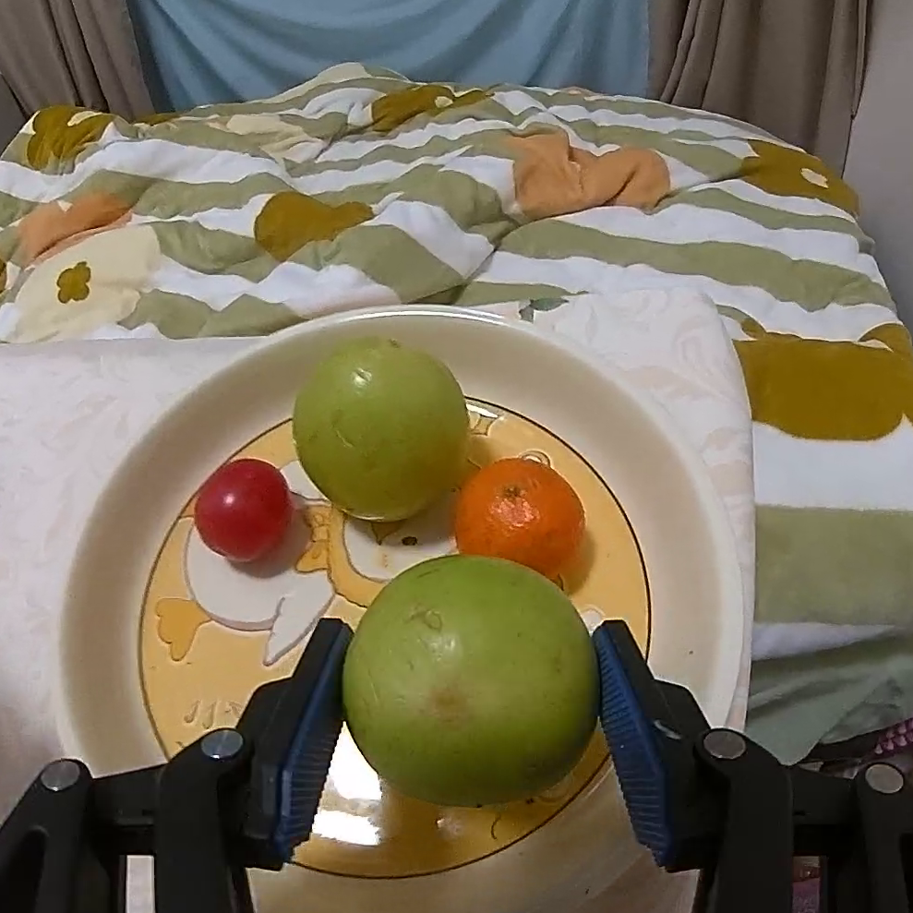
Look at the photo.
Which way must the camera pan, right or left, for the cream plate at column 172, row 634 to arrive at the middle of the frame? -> left
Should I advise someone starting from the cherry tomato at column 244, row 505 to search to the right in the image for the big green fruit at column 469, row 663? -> yes
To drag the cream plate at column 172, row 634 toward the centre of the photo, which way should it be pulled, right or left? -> right
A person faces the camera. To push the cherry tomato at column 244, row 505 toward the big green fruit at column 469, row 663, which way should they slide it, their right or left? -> left
